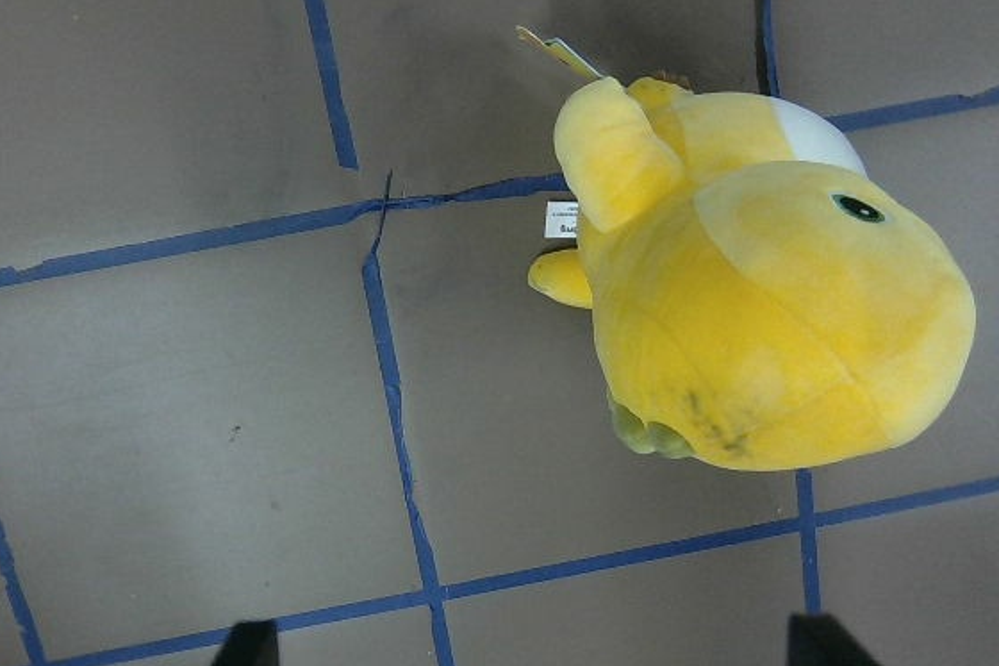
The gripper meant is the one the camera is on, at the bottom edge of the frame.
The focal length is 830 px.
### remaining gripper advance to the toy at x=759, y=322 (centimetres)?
Roughly 10.5 centimetres.

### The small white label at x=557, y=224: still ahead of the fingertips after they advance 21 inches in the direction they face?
Nope.

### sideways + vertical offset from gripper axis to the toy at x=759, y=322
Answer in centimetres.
Right 8.0 centimetres, then up 5.3 centimetres.

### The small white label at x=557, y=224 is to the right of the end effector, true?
Yep.

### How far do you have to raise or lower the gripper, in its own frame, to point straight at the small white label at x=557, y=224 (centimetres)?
Up 9.0 centimetres.

